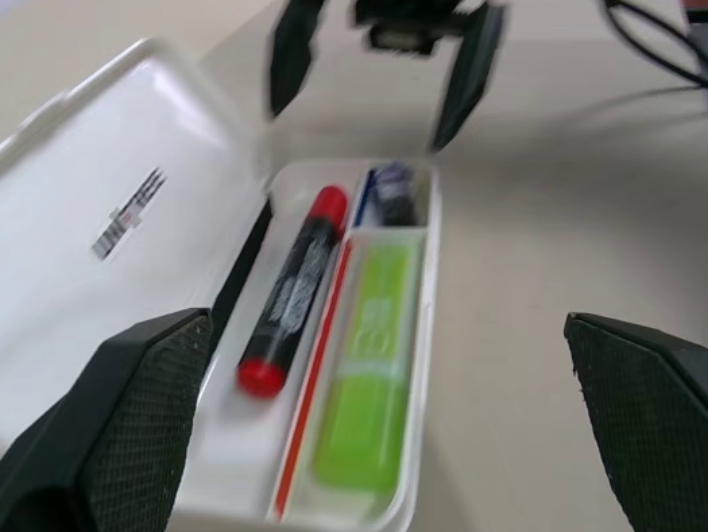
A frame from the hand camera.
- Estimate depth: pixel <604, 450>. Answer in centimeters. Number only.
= 8.6
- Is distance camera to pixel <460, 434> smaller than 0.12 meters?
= No.
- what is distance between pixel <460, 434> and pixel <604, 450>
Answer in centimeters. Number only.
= 9.8
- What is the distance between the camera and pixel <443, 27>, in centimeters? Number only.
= 25.6
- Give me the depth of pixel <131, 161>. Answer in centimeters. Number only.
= 23.1
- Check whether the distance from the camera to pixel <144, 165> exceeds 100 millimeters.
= Yes.
